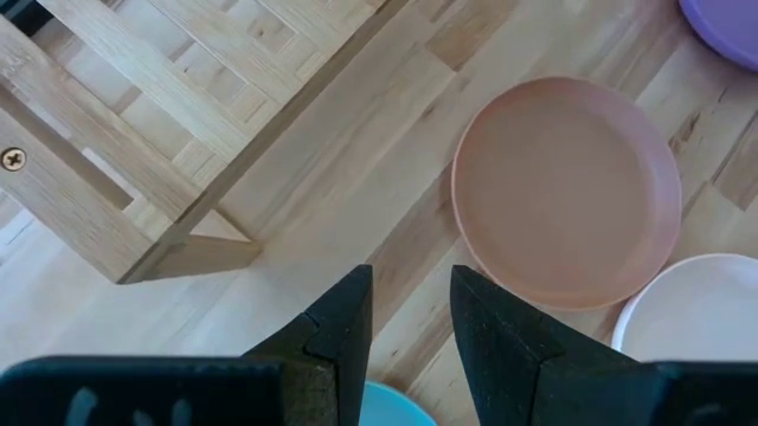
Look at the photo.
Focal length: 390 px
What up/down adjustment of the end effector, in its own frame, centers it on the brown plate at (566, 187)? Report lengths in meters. Go 0.03 m down.
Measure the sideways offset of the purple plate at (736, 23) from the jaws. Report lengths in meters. Just about 0.31 m to the right.
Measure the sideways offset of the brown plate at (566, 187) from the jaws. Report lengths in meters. Just about 0.14 m to the right.
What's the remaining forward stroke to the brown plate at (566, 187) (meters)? About 0.21 m.
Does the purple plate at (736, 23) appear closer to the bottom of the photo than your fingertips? No.
